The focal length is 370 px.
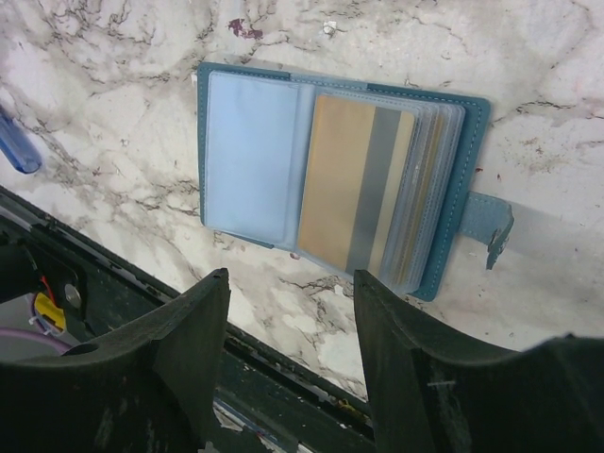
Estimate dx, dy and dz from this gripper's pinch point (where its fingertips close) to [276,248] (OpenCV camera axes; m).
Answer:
(-0.013, -0.006, 0.097)

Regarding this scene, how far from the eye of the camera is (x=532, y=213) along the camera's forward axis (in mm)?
163

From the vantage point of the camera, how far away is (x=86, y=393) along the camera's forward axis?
0.052 metres

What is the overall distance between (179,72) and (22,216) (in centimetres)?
33.7

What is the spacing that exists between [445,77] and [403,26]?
1.21 inches

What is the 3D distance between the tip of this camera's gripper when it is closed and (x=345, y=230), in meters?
0.053

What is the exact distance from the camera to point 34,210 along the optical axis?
1.385 ft

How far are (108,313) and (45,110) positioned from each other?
21.3 cm

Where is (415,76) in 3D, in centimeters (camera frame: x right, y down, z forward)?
(5.2, -7.1, 17.2)

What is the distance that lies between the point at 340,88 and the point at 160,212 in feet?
0.614

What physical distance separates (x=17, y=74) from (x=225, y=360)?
0.335 m

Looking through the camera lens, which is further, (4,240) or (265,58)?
(4,240)

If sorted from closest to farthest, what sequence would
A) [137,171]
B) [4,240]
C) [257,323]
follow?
[257,323] < [137,171] < [4,240]

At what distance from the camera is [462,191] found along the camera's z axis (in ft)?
0.560

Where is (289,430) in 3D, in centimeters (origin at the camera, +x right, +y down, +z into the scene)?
(-1.3, 16.4, 29.8)

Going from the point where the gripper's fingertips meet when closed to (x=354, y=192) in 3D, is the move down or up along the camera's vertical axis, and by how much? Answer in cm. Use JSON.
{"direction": "up", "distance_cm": 3.8}

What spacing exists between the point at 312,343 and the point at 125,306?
0.734 feet

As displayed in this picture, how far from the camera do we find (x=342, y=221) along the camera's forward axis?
0.624 feet

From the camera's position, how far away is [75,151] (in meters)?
0.339

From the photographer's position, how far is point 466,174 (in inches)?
6.60

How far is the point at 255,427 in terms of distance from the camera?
12.51 inches

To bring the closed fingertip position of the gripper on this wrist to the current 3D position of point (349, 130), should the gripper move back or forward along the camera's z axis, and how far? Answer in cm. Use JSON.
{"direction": "forward", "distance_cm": 2.6}

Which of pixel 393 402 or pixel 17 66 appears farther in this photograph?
pixel 17 66

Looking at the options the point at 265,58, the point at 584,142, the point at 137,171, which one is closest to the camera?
the point at 584,142

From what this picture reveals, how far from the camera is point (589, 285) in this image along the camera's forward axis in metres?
0.160

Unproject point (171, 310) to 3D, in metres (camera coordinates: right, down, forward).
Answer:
(-0.037, 0.022, 0.101)

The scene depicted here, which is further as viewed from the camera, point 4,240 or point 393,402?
point 4,240
